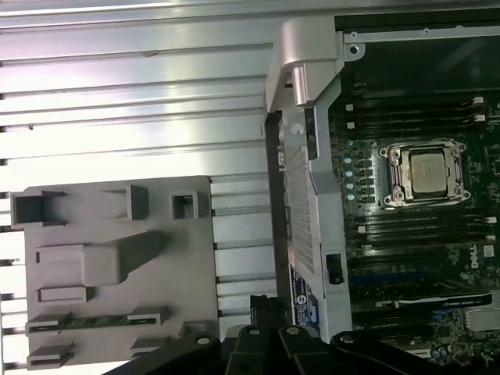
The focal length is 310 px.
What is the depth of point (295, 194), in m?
0.278
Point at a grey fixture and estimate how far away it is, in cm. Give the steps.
Position in the image: (195, 257)
Endpoints: (26, 279), (215, 262)
Size in the image = √((215 − 26)² + (279 − 262)²) = 190 px
Physical size ≈ 21.8 cm
Depth = focal length × physical size / size in the image = 310 × 21.8 / 190 = 35.6 cm
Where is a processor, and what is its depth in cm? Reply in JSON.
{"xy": [428, 172], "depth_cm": 35.0}
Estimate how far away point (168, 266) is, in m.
0.358
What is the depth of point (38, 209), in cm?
34.9
